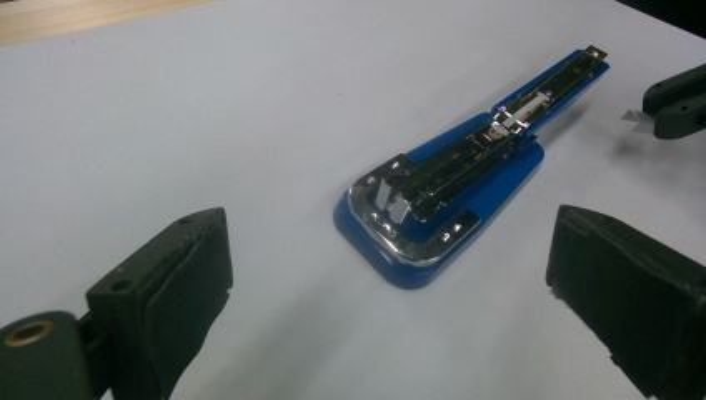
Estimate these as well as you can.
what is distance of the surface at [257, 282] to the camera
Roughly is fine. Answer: 15 centimeters.
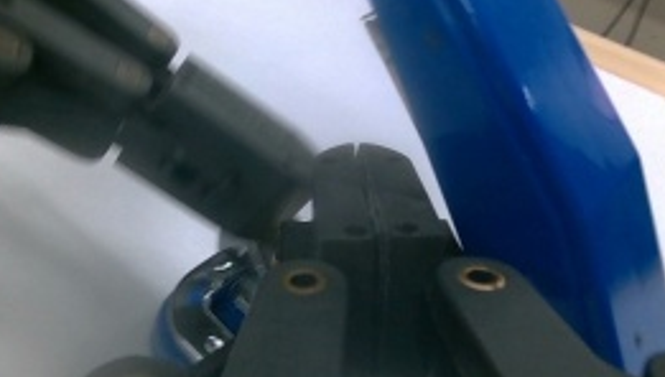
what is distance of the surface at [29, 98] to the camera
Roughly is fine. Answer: 9 centimeters.
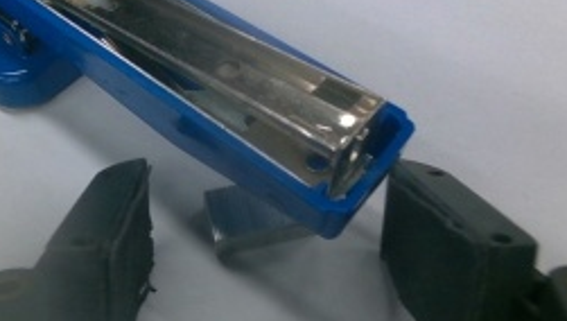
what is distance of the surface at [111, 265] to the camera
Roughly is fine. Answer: 6 centimeters.
